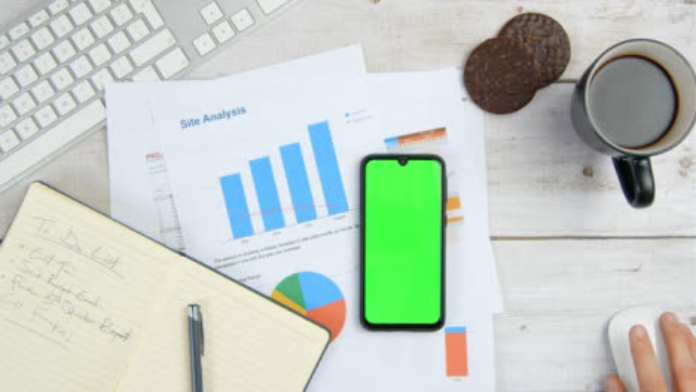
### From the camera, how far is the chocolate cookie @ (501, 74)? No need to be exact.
83 centimetres.

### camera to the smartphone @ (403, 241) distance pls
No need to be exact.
83 centimetres.

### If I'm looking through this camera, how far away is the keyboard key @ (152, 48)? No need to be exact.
83 centimetres.

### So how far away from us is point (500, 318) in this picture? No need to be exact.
83 centimetres.

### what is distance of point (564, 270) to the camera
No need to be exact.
84 centimetres.

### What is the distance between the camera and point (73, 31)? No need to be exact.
82 centimetres.

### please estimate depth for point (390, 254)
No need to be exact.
83 centimetres.

